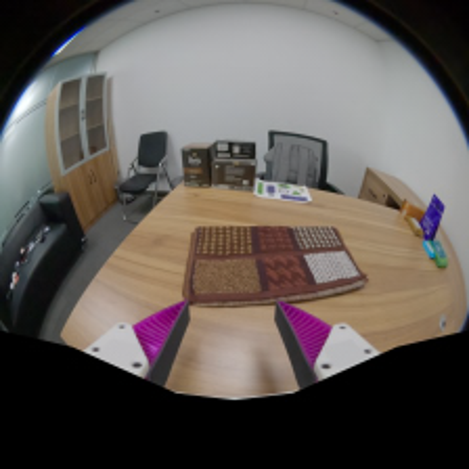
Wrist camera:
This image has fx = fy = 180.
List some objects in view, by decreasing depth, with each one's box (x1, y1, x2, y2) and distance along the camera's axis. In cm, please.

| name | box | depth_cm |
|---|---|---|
| black mesh office chair | [119, 132, 174, 222] | 163.1 |
| wooden cabinet | [358, 168, 402, 209] | 101.5 |
| black mesh office chair | [258, 130, 343, 195] | 97.1 |
| cardboard box | [211, 159, 255, 191] | 57.4 |
| cardboard box | [182, 142, 214, 186] | 55.4 |
| cardboard box | [214, 140, 255, 159] | 53.1 |
| brown patterned cloth mat | [182, 226, 368, 306] | 33.4 |

